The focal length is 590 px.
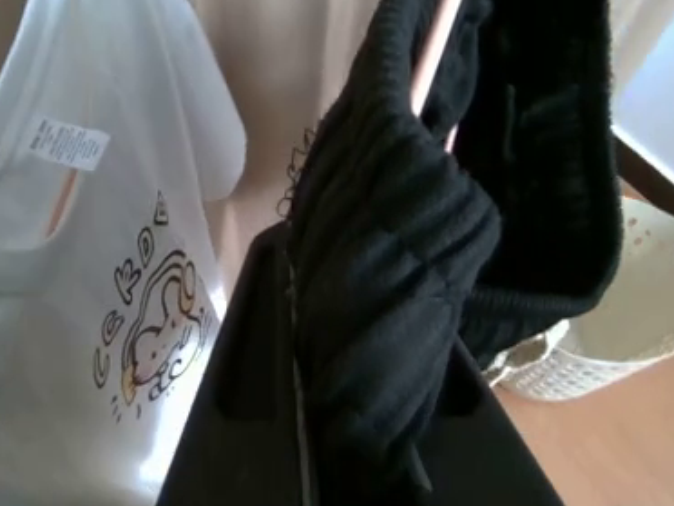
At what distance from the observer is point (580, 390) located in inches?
49.58

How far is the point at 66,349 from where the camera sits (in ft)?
1.220

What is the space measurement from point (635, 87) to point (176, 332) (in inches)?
56.16

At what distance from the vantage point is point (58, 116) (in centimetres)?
31.8

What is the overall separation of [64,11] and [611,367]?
1076 mm

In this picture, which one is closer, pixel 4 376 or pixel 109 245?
pixel 4 376

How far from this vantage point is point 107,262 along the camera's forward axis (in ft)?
1.360

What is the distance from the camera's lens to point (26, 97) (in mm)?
289

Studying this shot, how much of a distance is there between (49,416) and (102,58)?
0.230m

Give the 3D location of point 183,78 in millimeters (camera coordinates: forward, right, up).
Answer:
(509, -135, 153)

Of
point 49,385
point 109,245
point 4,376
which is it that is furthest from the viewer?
point 109,245

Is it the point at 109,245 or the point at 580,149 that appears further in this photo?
the point at 109,245

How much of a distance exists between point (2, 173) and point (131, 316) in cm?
22.3

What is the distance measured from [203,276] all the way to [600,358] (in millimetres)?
997

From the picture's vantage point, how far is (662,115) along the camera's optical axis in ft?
5.044

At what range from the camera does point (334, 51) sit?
0.690 m

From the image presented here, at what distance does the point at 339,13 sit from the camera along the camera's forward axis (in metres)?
0.648

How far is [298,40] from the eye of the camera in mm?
670

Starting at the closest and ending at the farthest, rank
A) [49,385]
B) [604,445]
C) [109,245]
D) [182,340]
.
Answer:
[49,385] → [109,245] → [182,340] → [604,445]

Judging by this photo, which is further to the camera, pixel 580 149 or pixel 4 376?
pixel 4 376

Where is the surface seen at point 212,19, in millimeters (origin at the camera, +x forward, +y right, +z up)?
(631, -135, 253)

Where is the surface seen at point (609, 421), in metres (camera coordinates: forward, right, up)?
(1.351, 0.599, -0.373)

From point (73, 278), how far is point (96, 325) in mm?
70
